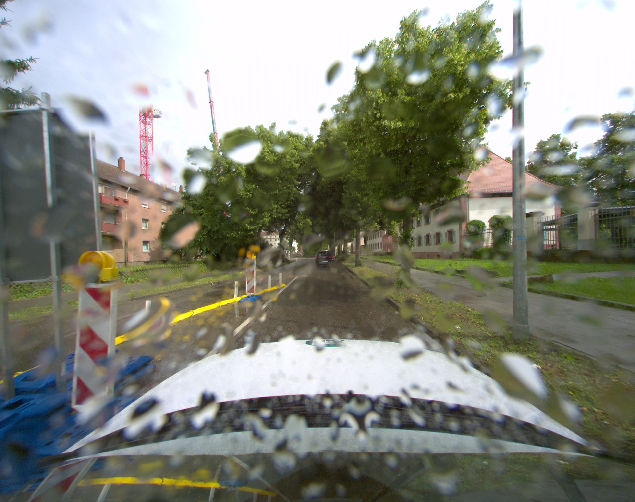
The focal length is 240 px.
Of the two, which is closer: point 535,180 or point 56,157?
point 56,157

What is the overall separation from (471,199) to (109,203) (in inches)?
1470

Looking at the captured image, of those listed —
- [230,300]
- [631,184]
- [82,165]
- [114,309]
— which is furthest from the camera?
[631,184]

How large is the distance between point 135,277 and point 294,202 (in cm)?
2797

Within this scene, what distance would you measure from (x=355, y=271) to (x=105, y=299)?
45.6 feet

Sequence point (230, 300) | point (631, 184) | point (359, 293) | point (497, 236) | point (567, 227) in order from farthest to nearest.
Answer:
point (631, 184), point (497, 236), point (567, 227), point (359, 293), point (230, 300)

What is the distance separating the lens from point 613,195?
1029 inches

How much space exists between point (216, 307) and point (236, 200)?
13.0 metres

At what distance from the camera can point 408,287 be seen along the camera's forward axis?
8036 millimetres

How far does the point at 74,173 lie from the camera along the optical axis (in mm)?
2377

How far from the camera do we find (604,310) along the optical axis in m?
4.65

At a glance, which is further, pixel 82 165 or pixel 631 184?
pixel 631 184

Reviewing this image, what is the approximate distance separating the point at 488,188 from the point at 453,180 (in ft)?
78.0

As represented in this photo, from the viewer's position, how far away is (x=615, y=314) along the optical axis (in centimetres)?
441

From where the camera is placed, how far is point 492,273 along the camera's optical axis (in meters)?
10.3

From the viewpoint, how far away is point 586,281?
7.38 m

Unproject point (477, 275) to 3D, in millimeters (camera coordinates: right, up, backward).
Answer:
(6773, -1110, -10348)

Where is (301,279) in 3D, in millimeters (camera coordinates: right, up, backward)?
(-1034, -1527, -12349)

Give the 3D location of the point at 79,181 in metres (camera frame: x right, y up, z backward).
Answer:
(-2.40, 0.67, -2.35)

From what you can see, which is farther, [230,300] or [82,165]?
[230,300]

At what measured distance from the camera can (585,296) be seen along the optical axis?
5553mm

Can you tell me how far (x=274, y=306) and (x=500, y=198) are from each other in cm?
2855

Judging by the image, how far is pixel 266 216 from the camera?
61.2ft
